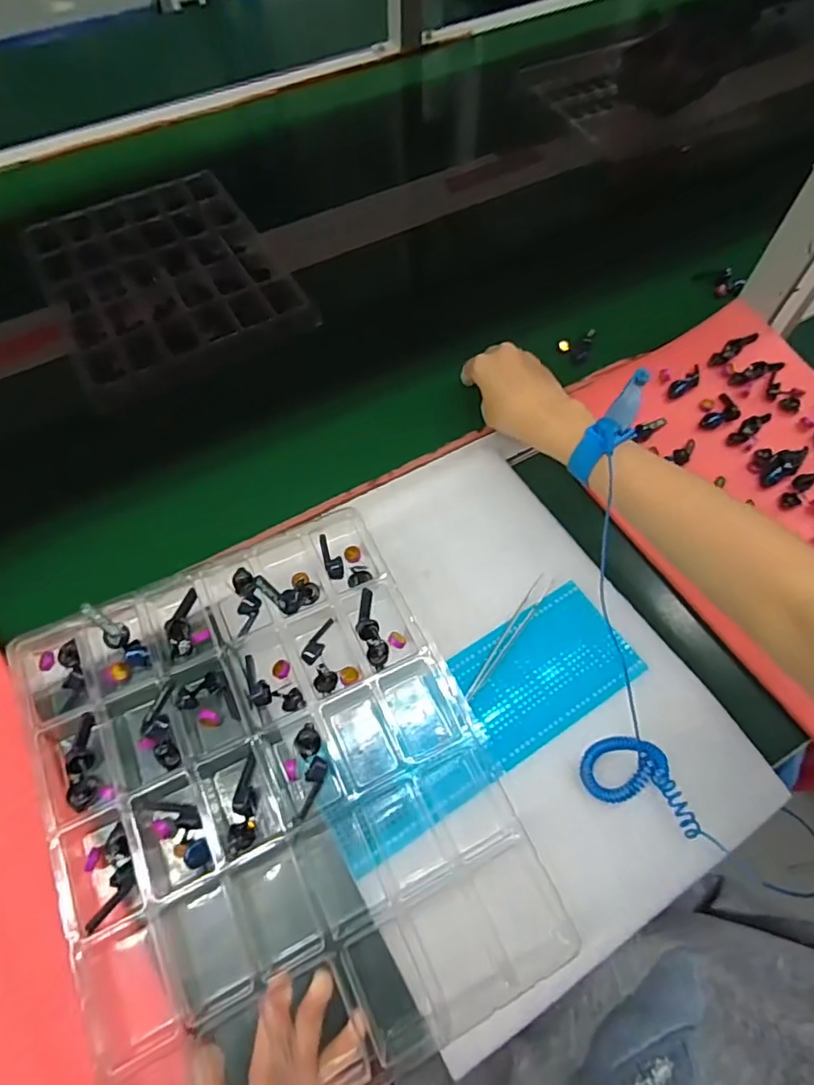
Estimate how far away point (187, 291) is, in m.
0.60
